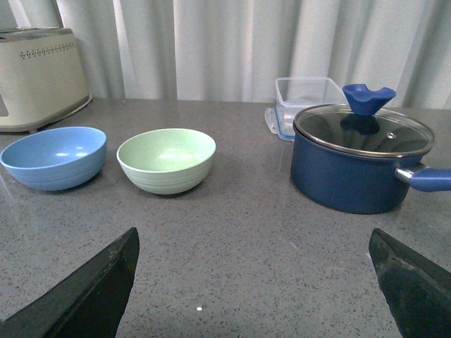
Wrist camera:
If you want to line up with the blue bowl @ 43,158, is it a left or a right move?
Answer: Left
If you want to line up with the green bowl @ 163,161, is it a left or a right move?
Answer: Left
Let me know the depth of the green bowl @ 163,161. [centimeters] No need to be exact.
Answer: Approximately 44 cm
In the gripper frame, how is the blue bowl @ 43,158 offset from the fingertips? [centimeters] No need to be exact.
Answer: Left by 29 cm, down by 13 cm, forward by 31 cm
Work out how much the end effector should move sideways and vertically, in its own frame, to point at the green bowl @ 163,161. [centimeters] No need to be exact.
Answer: Left by 11 cm, down by 14 cm
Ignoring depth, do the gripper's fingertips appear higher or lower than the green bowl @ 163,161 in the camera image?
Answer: Lower
